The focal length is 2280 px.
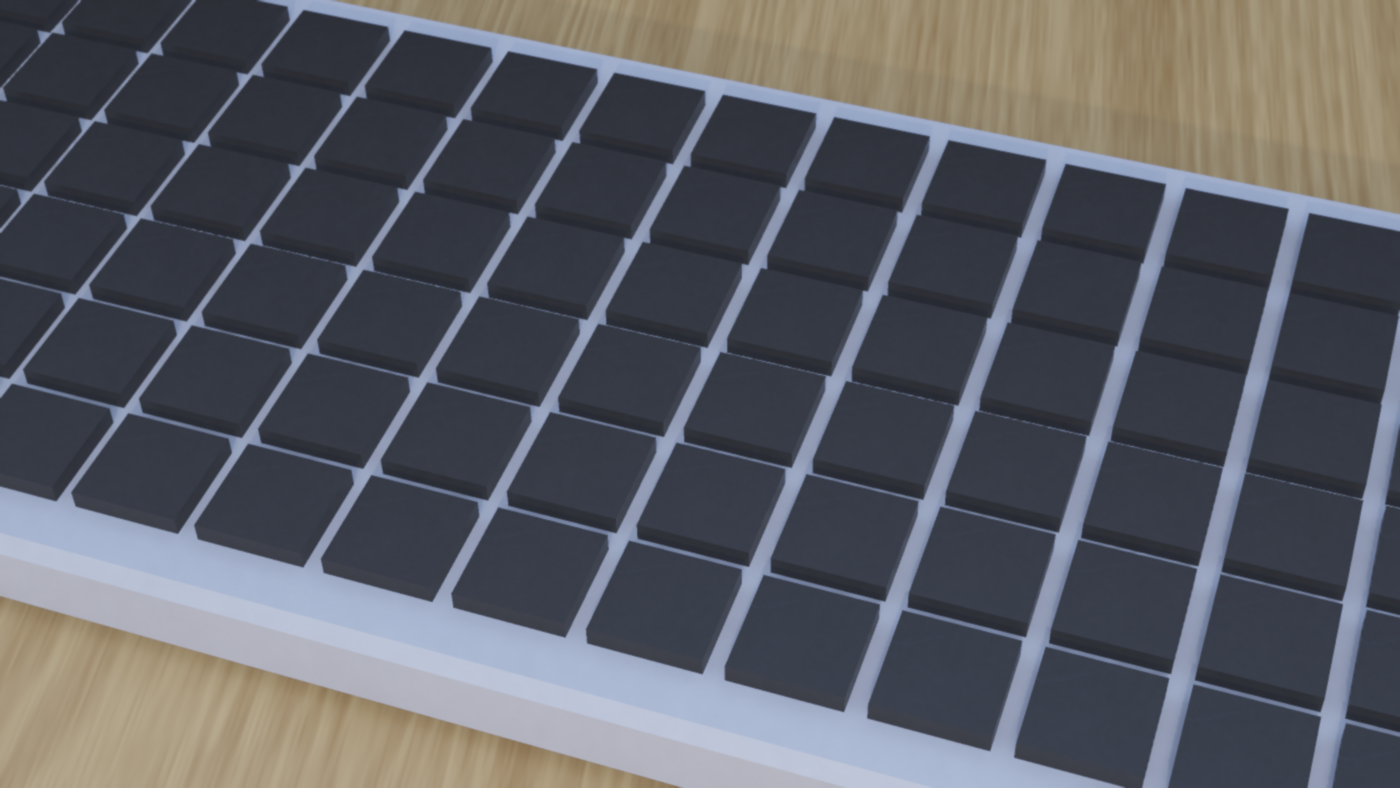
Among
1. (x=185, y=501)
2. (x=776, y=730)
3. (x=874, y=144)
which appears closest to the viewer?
(x=776, y=730)

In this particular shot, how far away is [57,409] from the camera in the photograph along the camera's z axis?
0.326m

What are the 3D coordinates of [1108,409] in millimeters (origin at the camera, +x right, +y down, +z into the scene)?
(58, 2, 326)

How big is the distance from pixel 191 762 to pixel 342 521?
0.124ft

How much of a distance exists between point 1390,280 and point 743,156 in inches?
3.96

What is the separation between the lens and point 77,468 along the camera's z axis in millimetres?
321

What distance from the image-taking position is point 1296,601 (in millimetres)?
297

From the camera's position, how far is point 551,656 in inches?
11.68

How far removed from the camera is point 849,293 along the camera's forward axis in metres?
0.340

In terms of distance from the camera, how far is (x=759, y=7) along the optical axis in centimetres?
41.9

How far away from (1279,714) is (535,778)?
96 mm

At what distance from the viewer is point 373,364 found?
334 mm

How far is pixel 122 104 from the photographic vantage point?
1.228 feet

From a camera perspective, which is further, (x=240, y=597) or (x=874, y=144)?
(x=874, y=144)

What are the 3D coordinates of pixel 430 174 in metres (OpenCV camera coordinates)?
(-0.043, -0.035, 0.361)

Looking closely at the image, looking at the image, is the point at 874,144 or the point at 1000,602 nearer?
the point at 1000,602

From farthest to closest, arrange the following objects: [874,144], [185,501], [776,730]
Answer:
[874,144] > [185,501] > [776,730]

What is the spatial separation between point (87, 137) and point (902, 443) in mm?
145

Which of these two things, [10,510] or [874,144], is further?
[874,144]

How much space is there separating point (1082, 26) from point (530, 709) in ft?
0.600

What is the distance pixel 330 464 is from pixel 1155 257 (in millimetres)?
128

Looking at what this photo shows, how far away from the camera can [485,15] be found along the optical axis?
418 mm

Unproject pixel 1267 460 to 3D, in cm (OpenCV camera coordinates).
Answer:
(7.8, 0.9, 31.5)
